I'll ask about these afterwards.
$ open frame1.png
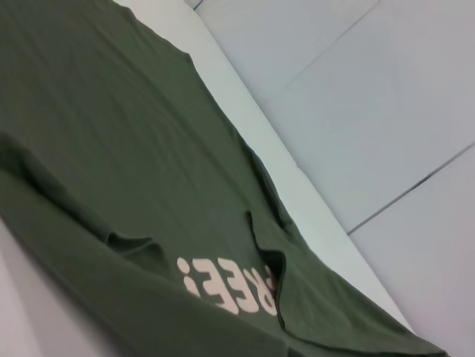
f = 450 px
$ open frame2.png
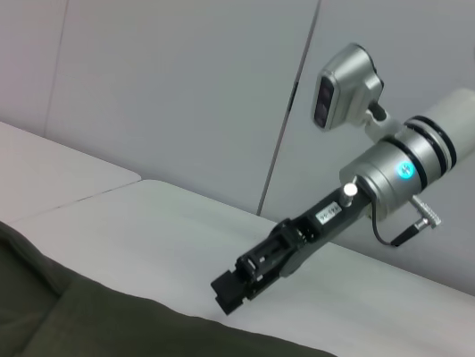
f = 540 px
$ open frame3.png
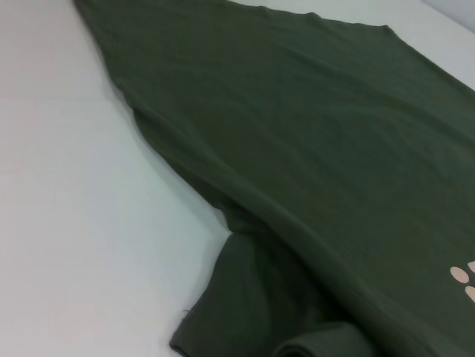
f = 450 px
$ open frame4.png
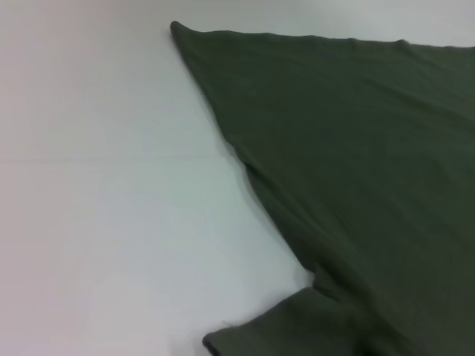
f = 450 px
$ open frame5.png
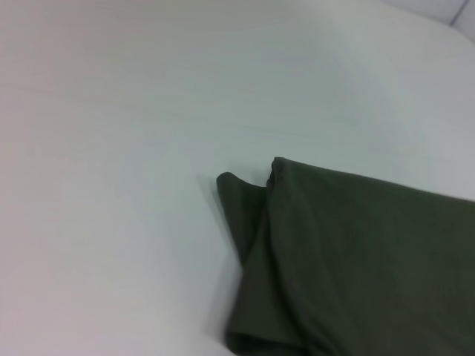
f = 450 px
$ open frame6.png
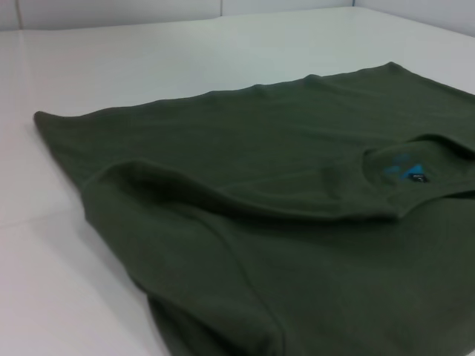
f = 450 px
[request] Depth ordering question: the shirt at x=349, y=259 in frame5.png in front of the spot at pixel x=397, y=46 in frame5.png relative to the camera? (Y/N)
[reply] Y
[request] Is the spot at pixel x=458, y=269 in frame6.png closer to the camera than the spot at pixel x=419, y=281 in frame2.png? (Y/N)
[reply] Y
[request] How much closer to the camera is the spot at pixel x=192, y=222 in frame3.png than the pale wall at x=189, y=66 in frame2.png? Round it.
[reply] 53 cm
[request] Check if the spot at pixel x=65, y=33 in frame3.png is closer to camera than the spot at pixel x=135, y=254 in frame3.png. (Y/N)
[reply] N
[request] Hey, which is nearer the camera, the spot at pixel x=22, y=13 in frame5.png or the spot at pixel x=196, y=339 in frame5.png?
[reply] The spot at pixel x=196, y=339 in frame5.png
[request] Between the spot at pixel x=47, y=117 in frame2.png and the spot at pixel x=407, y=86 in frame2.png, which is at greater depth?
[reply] The spot at pixel x=47, y=117 in frame2.png
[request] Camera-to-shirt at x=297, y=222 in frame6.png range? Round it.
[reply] About 34 cm
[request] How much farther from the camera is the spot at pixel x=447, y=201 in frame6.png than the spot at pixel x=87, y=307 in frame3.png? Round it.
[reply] 15 cm
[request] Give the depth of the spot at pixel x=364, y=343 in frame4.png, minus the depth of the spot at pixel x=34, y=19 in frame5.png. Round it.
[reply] -15 cm
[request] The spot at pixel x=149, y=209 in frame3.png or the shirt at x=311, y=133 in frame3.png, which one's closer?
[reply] The spot at pixel x=149, y=209 in frame3.png
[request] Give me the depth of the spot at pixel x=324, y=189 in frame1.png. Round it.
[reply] About 100 cm
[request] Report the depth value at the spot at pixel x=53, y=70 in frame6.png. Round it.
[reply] About 62 cm
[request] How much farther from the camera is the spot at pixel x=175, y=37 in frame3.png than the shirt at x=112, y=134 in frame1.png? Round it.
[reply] 9 cm
